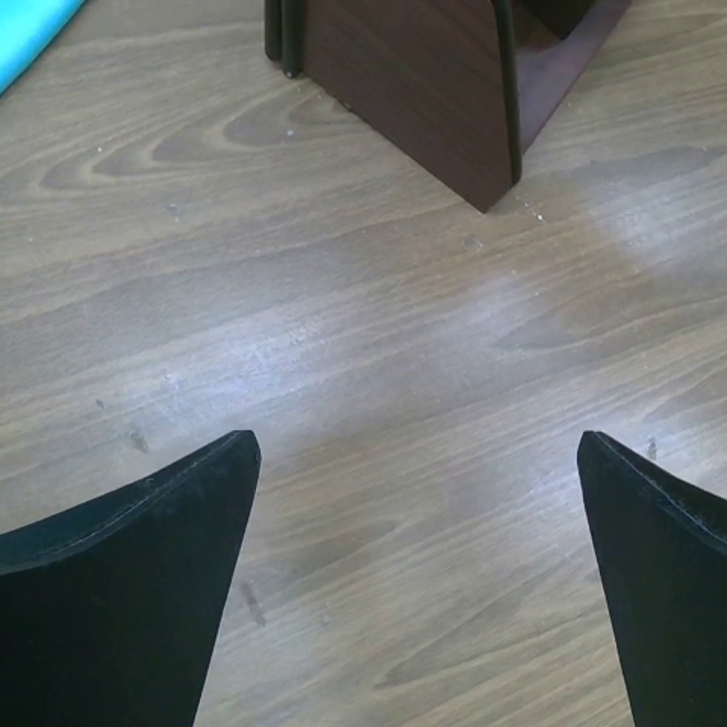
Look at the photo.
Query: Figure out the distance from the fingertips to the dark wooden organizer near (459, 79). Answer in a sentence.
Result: The separation between the fingertips and the dark wooden organizer near (459, 79) measures 0.156 m.
